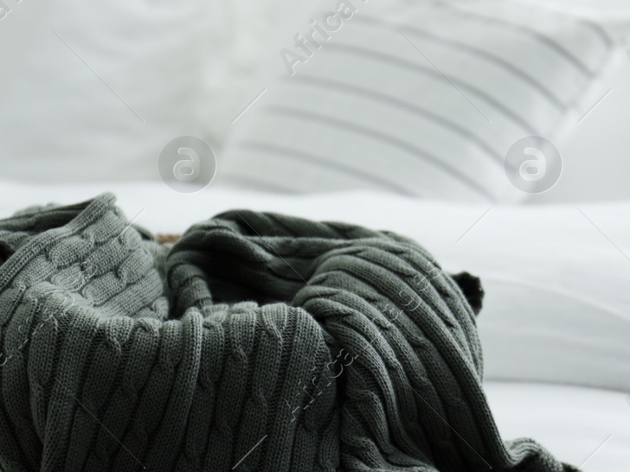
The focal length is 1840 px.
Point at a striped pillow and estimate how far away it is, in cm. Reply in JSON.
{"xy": [421, 92], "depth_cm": 216.6}
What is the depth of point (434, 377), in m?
1.37
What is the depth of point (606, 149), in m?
2.15
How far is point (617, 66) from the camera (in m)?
2.20
